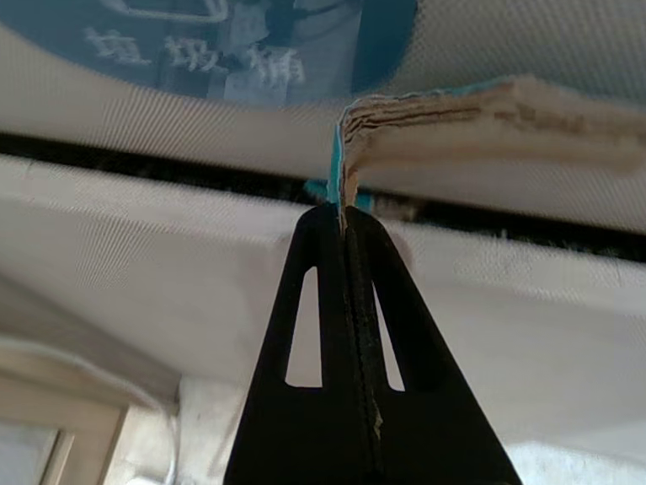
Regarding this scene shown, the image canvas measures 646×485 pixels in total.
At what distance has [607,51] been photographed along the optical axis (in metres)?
0.11

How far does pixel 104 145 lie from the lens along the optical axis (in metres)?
0.20

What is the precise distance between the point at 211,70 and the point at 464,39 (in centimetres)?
6.1

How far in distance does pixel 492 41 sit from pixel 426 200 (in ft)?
0.25

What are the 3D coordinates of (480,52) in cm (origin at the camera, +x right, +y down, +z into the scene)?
(3.2, -3.9, 11.4)

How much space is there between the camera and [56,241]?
0.831 feet

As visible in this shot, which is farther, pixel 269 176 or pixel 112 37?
pixel 269 176

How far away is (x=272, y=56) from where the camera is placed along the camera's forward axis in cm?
12.6

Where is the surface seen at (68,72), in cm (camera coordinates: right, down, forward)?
(-7.2, -4.8, 15.0)

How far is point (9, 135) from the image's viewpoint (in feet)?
0.67

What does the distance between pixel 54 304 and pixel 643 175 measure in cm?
42.3

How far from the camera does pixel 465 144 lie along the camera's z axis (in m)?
0.14

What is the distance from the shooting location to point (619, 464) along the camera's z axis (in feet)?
2.07

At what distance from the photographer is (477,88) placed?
0.12 m

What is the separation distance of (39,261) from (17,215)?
8.8cm

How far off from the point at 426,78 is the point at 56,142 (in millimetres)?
147

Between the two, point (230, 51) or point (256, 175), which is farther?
point (256, 175)

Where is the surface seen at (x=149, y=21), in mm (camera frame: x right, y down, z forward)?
(-39, -49, 121)

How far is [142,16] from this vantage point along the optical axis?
4.68 inches

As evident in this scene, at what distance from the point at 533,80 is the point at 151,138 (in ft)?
0.40

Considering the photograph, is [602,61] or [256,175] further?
[256,175]
